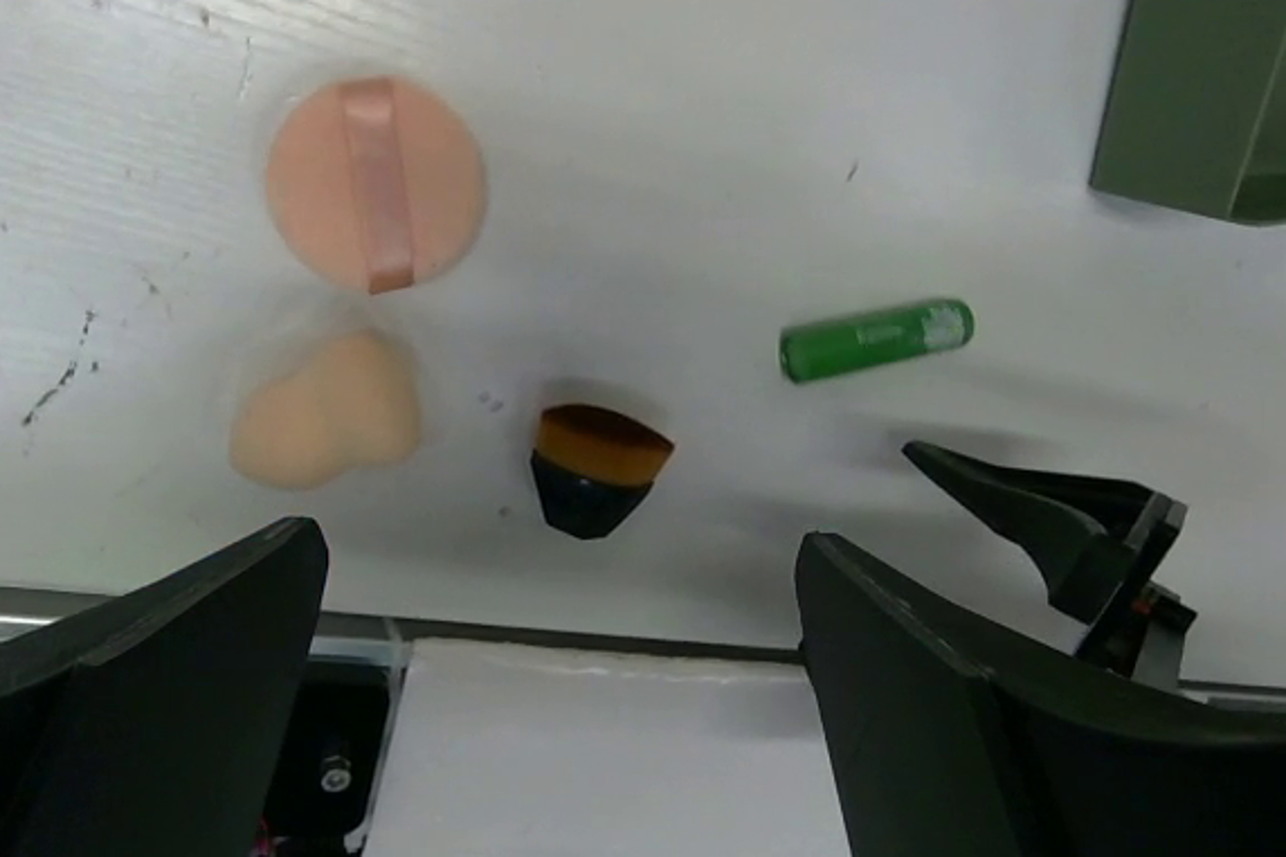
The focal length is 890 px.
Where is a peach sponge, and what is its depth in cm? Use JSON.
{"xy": [324, 415], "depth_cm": 24.0}
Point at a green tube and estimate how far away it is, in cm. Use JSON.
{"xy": [875, 340], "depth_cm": 30.0}
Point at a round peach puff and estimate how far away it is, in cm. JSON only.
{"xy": [374, 181], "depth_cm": 24.1}
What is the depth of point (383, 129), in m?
0.237
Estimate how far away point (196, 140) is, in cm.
23.5
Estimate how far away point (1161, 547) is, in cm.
23.9
